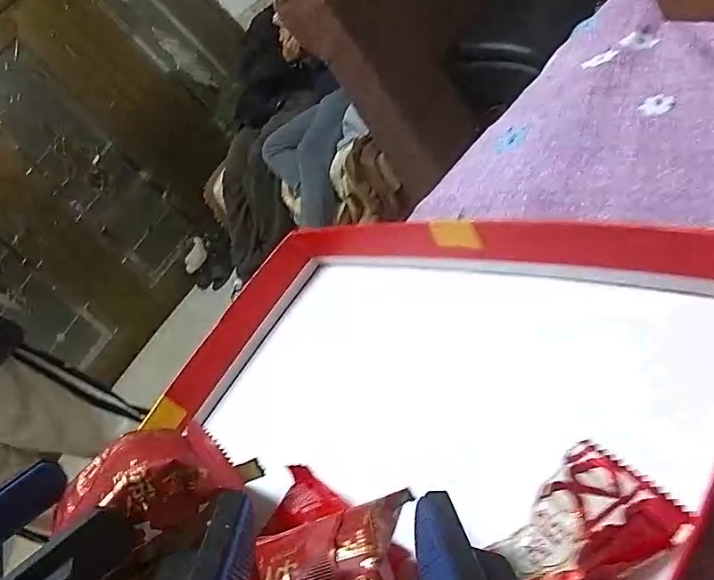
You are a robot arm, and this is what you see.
Input: Depth of point <118, 37> from the viewer?
Output: 2.61 meters
Input: Which one is closer to the lens, point <143, 306> or point <178, 363>, in this image?
Output: Point <178, 363>
Input: Depth comparison between point <190, 159> and point <686, 323>: which is farther?
Output: Point <190, 159>
Input: depth check: point <692, 485> beyond point <447, 65>?
Output: Nope
Input: Between point <692, 485> and point <686, 323>, how far is it?
Output: 0.06 meters
